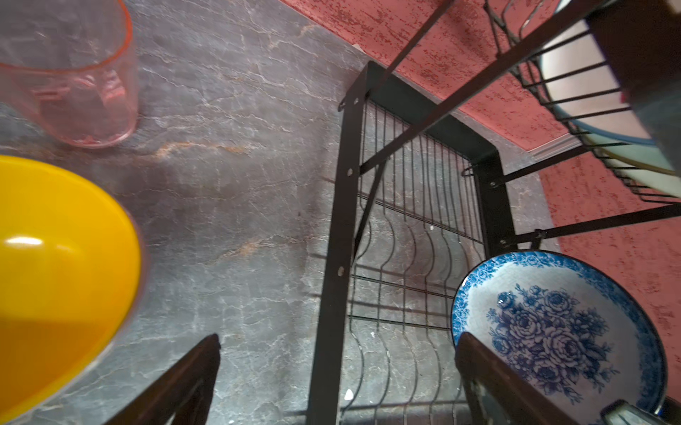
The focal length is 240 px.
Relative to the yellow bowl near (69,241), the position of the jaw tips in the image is lower.
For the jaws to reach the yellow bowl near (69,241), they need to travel 16 centimetres to the left, 1 centimetre up and 6 centimetres forward.
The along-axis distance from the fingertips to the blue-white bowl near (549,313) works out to 8 centimetres.
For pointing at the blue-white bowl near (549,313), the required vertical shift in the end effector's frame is down.
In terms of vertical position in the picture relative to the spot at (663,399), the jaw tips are further up.
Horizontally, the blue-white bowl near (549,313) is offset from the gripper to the right.
